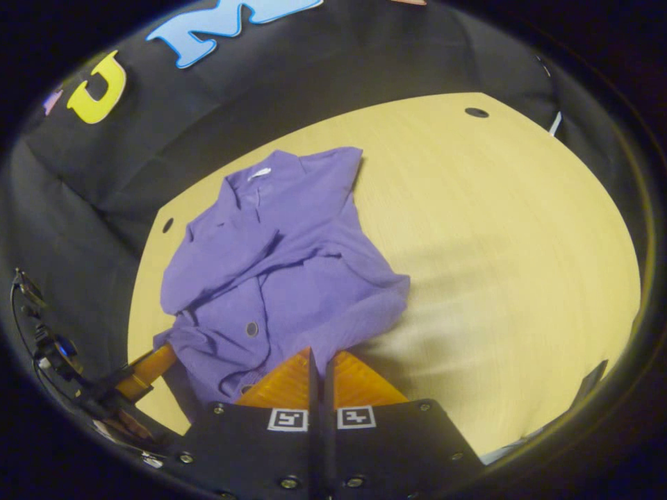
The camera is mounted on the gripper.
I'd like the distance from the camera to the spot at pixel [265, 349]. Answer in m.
I'd say 0.234 m.
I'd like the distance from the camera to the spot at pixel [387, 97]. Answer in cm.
Looks like 43.1 cm.
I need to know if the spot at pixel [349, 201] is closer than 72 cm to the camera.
Yes
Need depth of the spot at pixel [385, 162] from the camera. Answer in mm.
It's about 336 mm away.
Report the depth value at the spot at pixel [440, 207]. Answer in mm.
That's 261 mm.
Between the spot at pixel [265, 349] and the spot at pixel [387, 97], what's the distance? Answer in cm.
Looks like 64.6 cm.
